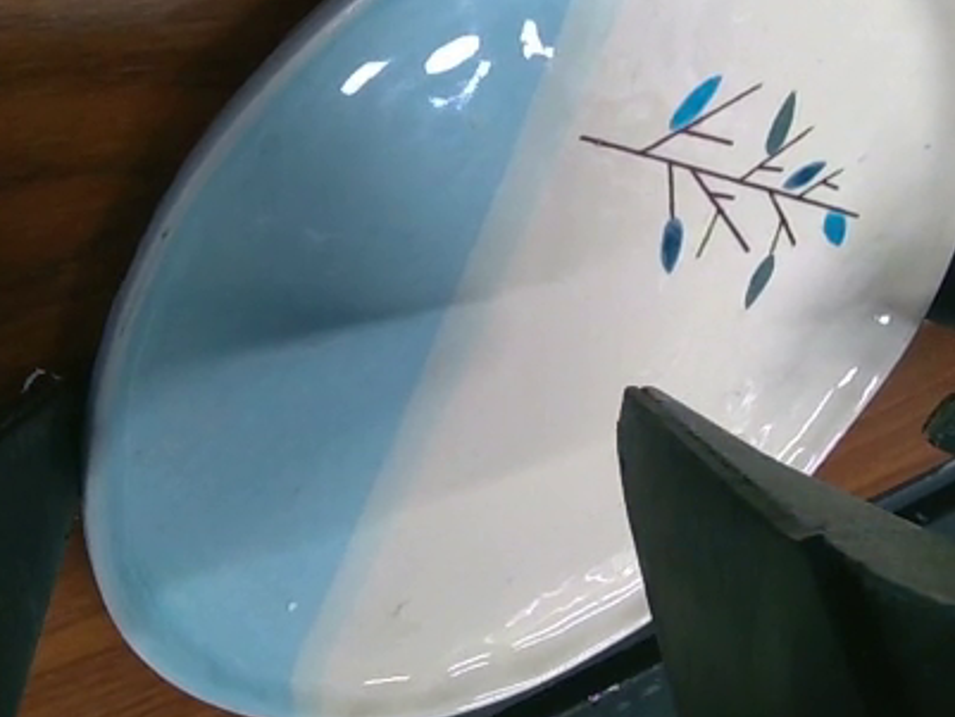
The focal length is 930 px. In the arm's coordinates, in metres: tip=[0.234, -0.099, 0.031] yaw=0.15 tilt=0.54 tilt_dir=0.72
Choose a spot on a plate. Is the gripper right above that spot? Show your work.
Plate: pixel (639, 129)
Spot straight below the gripper: (318, 355)
Offset right in the picture ≈ 0.063 m
Offset up in the picture ≈ 0.030 m
Picture right, in the arm's axes = (cos(yaw), sin(yaw)) = (cos(0.15), sin(0.15)) = (0.989, 0.149)
Picture up, in the arm's axes = (-sin(yaw), cos(yaw)) = (-0.149, 0.989)
Move = offset right × picture right + offset up × picture up = 0.063 × (0.989, 0.149) + 0.030 × (-0.149, 0.989) = (0.058, 0.039) m
Goal = tip + move = (0.234, -0.099) + (0.058, 0.039) = (0.292, -0.060) m
Distance to move = √(0.058² + 0.039²) = 0.070 m
Lined up (within 0.02 m)? 0.070 ≥ 0.02, so no
